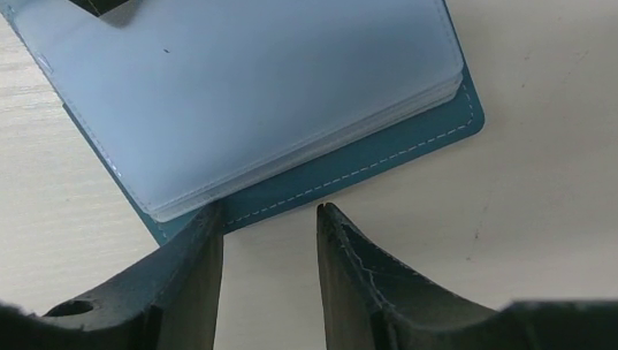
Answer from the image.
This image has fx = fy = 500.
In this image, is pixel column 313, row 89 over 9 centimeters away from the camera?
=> yep
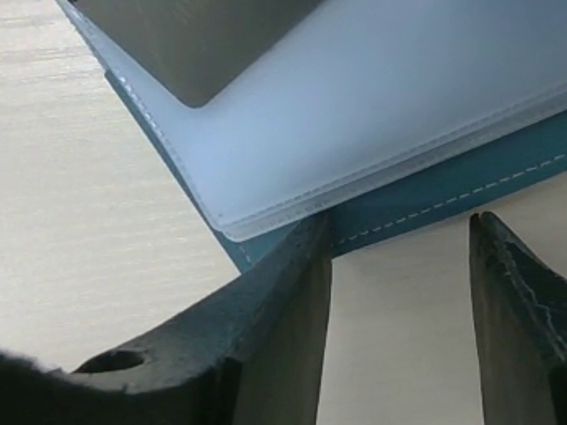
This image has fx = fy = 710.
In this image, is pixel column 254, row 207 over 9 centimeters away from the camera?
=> yep
